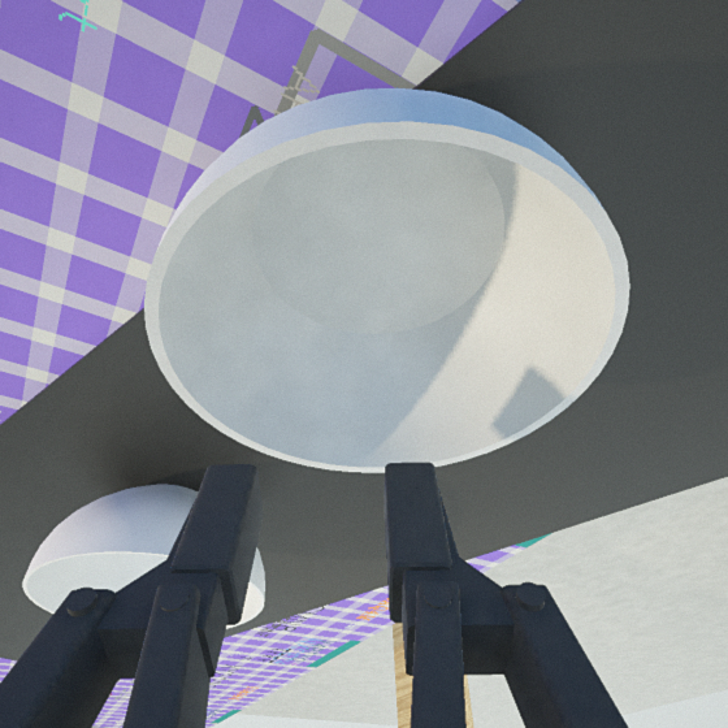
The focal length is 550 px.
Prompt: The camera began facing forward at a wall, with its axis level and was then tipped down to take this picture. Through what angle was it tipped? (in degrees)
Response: 42

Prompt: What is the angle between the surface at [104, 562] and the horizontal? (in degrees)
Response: 54

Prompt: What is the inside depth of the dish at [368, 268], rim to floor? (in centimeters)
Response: 4.0

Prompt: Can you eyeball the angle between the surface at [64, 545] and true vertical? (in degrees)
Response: 4

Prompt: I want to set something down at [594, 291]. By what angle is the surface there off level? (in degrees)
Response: 83

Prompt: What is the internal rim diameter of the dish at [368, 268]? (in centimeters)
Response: 9.9

